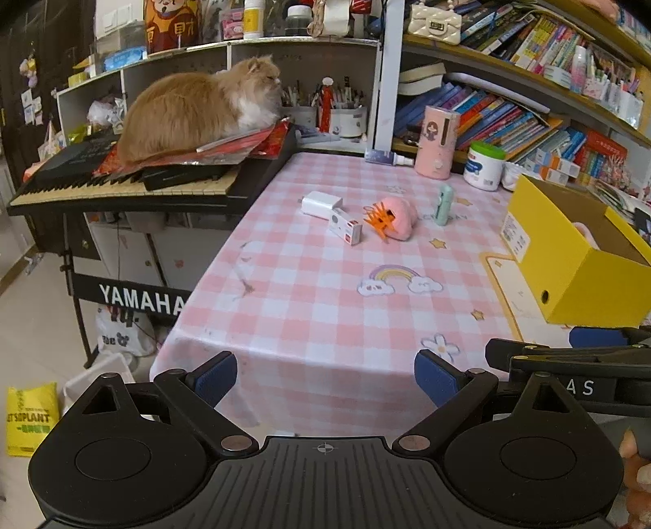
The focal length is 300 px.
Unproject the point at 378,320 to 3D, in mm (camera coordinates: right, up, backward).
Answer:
(54, -41, -316)

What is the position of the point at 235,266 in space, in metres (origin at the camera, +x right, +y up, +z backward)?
(-0.115, 0.018, -0.369)

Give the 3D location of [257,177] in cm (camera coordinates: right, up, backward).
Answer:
(-13.4, 20.0, -55.3)

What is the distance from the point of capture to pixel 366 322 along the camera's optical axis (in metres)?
0.312

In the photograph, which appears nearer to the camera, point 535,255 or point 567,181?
point 535,255

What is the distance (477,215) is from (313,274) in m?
0.366

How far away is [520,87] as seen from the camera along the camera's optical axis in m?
0.625

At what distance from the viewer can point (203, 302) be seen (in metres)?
0.319

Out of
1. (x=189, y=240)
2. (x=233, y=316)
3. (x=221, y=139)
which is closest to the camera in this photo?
(x=233, y=316)

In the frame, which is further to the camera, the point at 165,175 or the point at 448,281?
the point at 165,175

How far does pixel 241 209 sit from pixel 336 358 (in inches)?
13.98

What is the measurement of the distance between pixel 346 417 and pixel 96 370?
1000mm

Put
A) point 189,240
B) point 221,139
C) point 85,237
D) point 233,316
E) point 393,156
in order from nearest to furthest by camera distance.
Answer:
point 233,316 → point 221,139 → point 393,156 → point 189,240 → point 85,237

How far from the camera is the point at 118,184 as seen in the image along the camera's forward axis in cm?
55.3

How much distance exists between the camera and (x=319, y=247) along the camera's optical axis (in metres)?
0.408

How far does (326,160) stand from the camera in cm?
68.7

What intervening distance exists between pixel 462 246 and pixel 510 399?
395 mm

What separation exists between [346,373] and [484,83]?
782 mm

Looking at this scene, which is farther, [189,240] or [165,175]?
[189,240]

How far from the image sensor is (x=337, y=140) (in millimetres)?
837

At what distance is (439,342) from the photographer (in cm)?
29.5

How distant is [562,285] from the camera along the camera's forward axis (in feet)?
0.960

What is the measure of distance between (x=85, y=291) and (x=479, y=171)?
4.444ft
